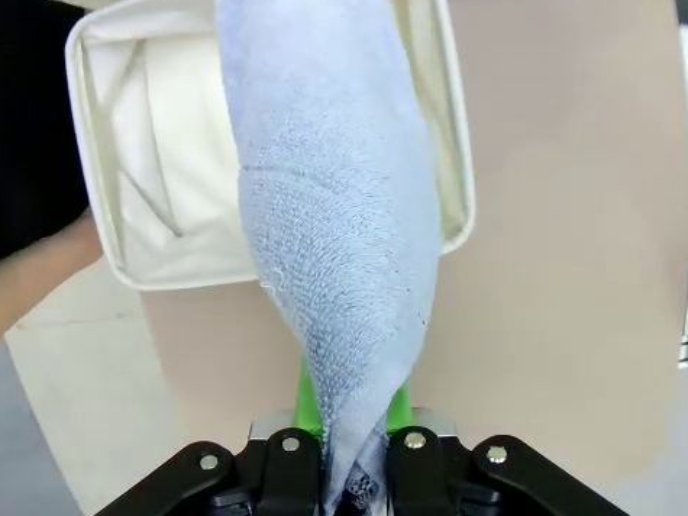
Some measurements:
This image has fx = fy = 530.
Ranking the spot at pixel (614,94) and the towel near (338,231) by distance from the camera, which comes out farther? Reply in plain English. The spot at pixel (614,94) is farther.
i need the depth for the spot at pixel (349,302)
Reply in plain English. It's roughly 0.134m from the lens.
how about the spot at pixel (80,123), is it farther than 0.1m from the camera yes
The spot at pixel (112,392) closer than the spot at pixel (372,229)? no
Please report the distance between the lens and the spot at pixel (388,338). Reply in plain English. The camera is 0.133m from the spot at pixel (388,338).
